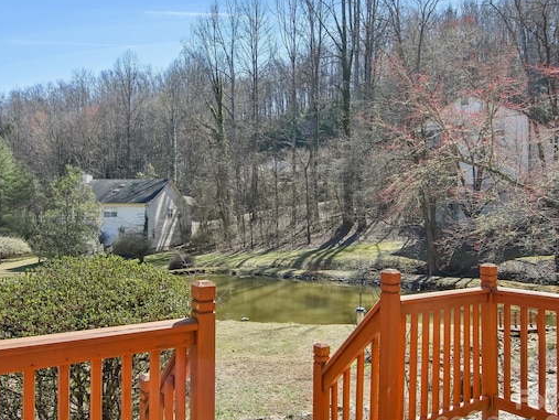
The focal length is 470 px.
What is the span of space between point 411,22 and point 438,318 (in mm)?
18988

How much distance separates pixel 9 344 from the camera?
5.33ft

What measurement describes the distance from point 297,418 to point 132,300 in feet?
7.53

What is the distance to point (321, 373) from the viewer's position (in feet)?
10.1

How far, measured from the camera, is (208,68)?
28.6m

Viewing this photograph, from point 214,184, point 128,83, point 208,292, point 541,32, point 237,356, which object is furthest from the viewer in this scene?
point 128,83

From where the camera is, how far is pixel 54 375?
3402mm

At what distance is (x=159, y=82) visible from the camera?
3909cm

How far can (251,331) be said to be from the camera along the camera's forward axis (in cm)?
973

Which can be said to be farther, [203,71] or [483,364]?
[203,71]

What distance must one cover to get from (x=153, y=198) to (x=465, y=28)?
60.7ft

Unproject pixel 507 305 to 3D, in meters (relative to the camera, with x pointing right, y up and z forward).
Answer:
(1.55, -0.65, 3.20)

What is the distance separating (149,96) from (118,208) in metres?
14.0

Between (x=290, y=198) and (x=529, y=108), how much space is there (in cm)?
1472

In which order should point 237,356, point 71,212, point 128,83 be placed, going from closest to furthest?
point 237,356
point 71,212
point 128,83

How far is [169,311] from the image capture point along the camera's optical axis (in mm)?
3929

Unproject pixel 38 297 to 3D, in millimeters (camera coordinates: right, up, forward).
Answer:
(-1828, -656, 3545)

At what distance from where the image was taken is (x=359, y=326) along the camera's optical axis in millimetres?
2875

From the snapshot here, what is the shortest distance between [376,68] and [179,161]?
18.1 m

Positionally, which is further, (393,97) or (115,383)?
(393,97)

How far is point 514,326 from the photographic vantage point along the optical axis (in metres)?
8.96

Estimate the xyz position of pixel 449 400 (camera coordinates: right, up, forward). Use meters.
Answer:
(1.07, -1.20, 3.00)

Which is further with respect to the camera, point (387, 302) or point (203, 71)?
point (203, 71)
